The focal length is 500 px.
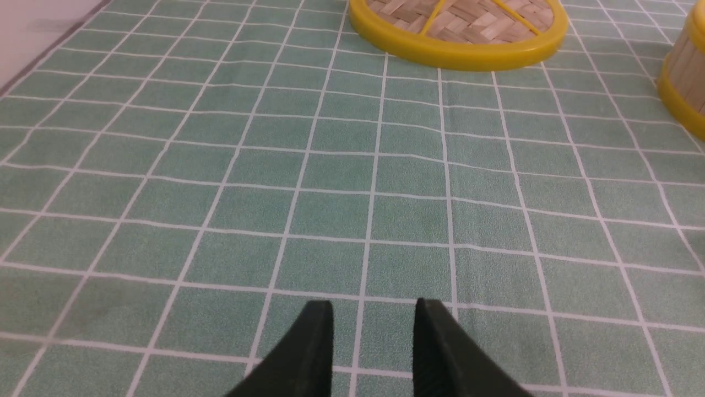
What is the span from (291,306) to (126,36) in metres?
0.348

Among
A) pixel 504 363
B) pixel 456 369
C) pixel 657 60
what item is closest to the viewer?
pixel 456 369

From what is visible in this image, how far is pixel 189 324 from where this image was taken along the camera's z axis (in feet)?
0.804

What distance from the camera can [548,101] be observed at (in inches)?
16.52

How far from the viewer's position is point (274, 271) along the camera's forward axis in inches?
10.71

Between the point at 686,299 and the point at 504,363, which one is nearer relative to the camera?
the point at 504,363

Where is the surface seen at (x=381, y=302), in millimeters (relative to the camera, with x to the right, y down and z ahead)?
(14, 51, 260)

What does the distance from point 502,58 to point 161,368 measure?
1.217 ft

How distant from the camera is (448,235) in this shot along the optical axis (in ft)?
0.979

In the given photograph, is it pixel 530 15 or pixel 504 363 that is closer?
pixel 504 363

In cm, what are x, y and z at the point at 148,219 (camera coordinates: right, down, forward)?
(-12.3, 0.9, 29.6)

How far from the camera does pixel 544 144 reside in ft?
1.225

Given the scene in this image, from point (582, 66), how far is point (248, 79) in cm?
30.7

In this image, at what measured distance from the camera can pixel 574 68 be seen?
18.32 inches

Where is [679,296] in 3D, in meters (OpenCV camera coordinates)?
(0.178, 0.051, 0.274)

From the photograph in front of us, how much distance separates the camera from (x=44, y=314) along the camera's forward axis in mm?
245

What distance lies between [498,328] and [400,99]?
8.65 inches

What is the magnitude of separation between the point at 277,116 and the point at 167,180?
0.101 m

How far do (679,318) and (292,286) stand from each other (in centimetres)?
20.5

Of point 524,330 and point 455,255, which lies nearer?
point 524,330

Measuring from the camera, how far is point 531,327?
0.254 metres

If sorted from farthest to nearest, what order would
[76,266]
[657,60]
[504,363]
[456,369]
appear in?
[657,60]
[76,266]
[504,363]
[456,369]

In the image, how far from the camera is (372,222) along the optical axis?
0.303m
